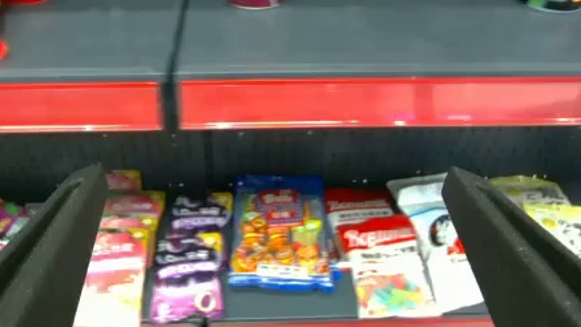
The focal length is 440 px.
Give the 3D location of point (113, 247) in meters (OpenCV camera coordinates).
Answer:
(-0.282, 0.134, 0.660)

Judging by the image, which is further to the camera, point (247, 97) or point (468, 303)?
point (468, 303)

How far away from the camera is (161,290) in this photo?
636mm

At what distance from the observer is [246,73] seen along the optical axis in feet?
1.17

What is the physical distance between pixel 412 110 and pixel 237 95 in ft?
0.48

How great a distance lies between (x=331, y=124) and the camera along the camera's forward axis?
0.37 meters

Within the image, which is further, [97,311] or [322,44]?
[97,311]

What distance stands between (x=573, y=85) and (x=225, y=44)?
294 millimetres

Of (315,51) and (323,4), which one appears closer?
(315,51)

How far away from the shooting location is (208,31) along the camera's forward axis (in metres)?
0.42

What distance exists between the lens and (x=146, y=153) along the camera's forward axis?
2.532 ft

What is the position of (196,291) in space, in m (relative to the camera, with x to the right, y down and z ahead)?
(-0.143, 0.195, 0.637)

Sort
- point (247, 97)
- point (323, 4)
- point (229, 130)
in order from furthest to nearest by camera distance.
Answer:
point (229, 130) > point (323, 4) > point (247, 97)

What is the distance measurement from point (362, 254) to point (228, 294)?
221mm

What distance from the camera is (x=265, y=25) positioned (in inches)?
17.17

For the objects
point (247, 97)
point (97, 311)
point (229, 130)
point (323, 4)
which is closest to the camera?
point (247, 97)

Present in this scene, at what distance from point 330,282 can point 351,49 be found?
0.38 meters

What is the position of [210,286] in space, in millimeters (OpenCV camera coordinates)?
(-122, 188, 645)

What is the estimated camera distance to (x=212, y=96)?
35.6cm

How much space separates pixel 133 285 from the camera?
633 mm

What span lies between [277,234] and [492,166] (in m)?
0.46

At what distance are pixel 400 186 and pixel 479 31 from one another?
40.7 cm

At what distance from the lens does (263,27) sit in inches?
17.05
